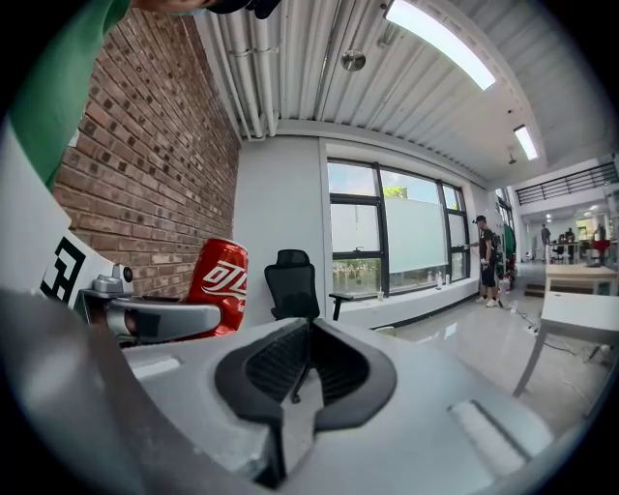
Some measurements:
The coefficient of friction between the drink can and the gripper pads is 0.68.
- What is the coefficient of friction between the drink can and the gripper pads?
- The coefficient of friction is 0.68.
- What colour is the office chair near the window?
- The office chair is black.
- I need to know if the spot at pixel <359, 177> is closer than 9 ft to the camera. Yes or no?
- yes
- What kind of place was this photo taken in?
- It was taken indoors, in a large open room that looks like a workspace or office.
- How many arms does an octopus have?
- An octopus has eight arms.
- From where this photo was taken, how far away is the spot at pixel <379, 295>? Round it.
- 6 ft
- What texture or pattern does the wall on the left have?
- Rows of bricks
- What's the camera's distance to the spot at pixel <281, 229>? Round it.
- 5 ft
